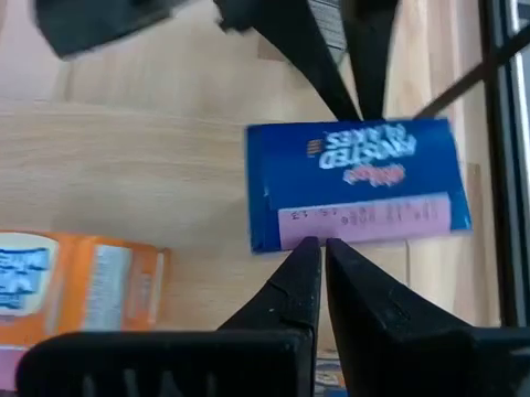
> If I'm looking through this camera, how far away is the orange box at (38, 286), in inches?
The camera is 3.7 inches from the orange box at (38, 286).
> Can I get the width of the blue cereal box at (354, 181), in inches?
It measures about 1.5 inches.
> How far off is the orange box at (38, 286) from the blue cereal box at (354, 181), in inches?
Best guess: 3.7 inches.
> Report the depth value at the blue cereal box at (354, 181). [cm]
Looks like 11.3 centimetres.
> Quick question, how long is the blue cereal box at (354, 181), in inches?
I'd put the blue cereal box at (354, 181) at 2.7 inches.
